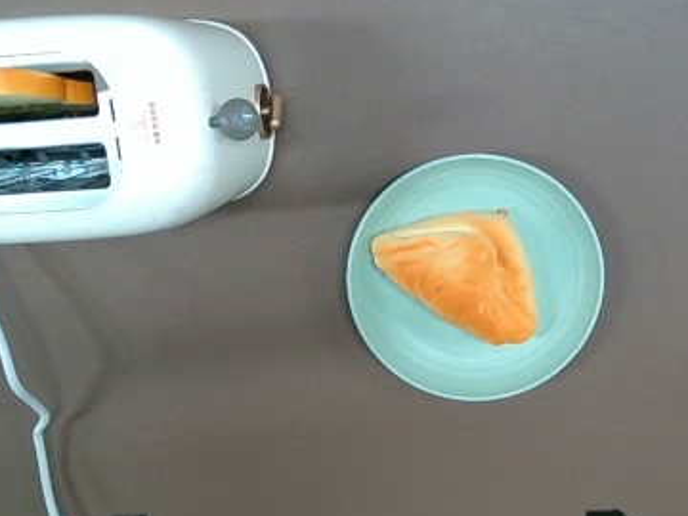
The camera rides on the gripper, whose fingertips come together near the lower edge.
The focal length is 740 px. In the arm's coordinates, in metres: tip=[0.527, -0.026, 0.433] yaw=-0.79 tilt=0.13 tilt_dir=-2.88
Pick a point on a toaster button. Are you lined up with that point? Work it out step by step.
Toaster button: pixel (237, 119)
Spot straight below the gripper: (446, 189)
Gap right in the image ≈ -0.112 m
Gap up in the image ≈ 0.065 m
Image right, in the arm's axes = (cos(yaw), sin(yaw)) = (cos(-0.79), sin(-0.79)) = (0.704, -0.710)
Image up, in the arm's axes = (-sin(yaw), cos(yaw)) = (0.710, 0.704)
Move = gap right · image right + gap up · image up = -0.112 · (0.704, -0.710) + 0.065 · (0.710, 0.704) = (-0.033, 0.125) m
Goal = tip + move = (0.527, -0.026) + (-0.033, 0.125) = (0.494, 0.099) m
Distance to move = √((-0.033)² + 0.125²) = 0.129 m
Lined up (within 0.02 m)? 0.129 ≥ 0.02, so no
